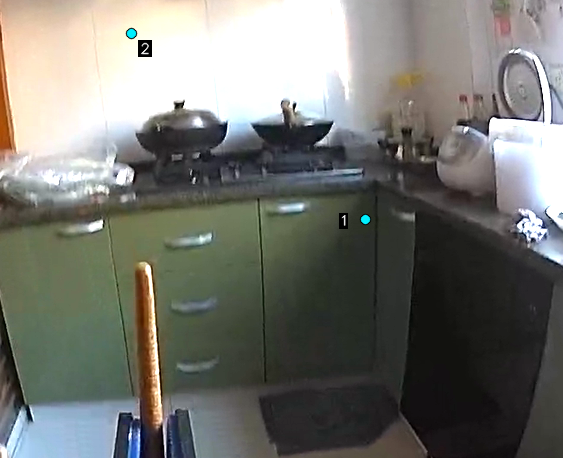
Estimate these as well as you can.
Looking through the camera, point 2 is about one hundred ninety-five centimetres away.
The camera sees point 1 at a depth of one hundred seventy-five centimetres.
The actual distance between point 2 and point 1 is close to one hundred fourteen centimetres.
